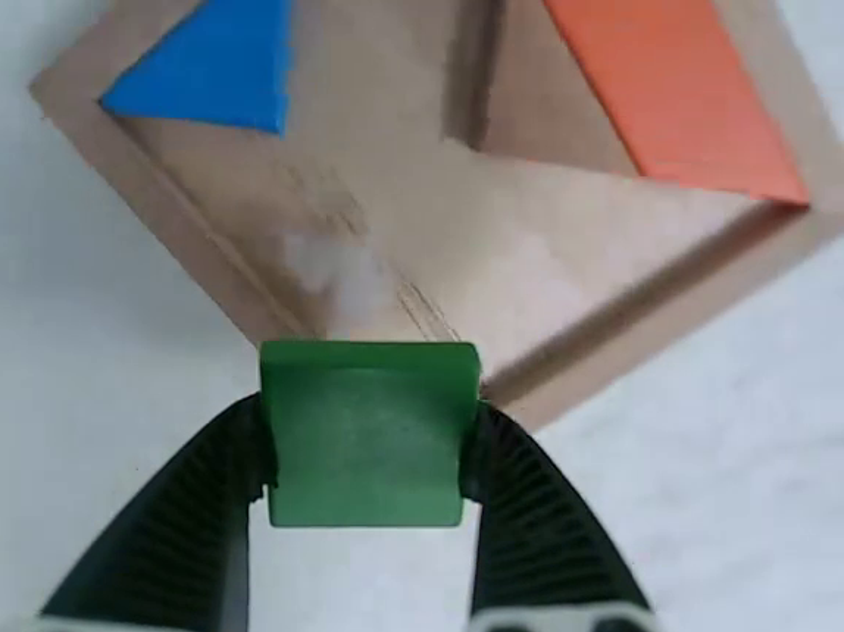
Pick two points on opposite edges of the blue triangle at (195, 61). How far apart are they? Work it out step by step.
Physical size: about 3.1 cm
Edges: (140, 58), (288, 67)
Apparent size = sqrt((288 - 140)^2 + (67 - 58)^2) = 148 px
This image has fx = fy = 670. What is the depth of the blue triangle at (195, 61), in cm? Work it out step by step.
Distance from the camera = focal length * physical size / apparent size = 670 * 3.1 / 148 = 14.0 cm
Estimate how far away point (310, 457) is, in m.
0.125
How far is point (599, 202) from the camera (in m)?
0.158
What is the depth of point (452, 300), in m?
0.166
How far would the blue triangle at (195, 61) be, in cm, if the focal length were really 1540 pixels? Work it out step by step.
Distance from the camera = focal length * physical size / apparent size = 1540 * 3.1 / 148 = 32.3 cm
